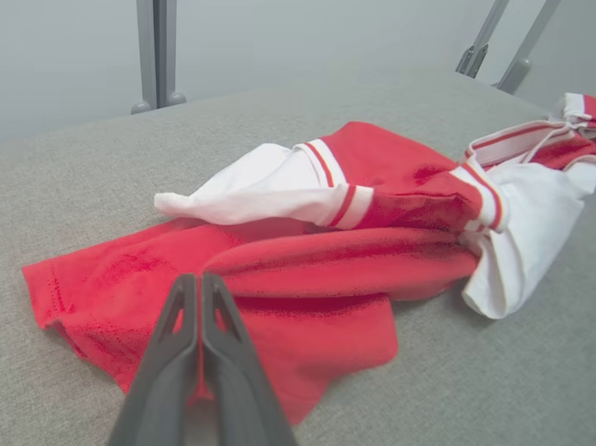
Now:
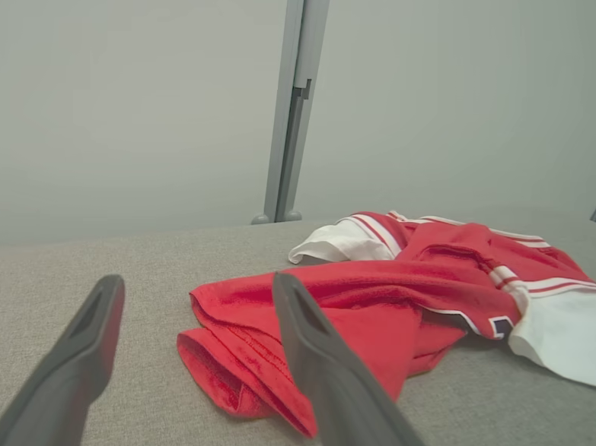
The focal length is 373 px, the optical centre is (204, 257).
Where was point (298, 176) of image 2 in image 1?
[173, 50]
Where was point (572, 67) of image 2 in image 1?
out of view
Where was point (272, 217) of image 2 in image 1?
[153, 103]
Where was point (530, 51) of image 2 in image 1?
out of view
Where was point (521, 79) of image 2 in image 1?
out of view
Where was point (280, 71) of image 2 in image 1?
out of view
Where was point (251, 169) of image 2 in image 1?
[117, 45]
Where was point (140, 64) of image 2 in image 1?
out of view
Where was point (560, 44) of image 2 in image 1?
out of view
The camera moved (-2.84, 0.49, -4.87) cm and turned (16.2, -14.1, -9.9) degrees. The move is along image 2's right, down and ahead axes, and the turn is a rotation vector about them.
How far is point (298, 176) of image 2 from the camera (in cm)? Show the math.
Match in image 1: (173, 50)
Lens distortion: small
Without the rotation = (173, 50) rotated by (-16.2, 14.1, 9.9) degrees = (289, 175)
Disparity in x = 289 - 298 = -9 px, too small to triangulate
Estimated depth ~ 76.7 cm
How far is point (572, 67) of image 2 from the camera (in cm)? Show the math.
Match in image 1: out of view, so can't triangulate
Estimated depth ~ 75.1 cm
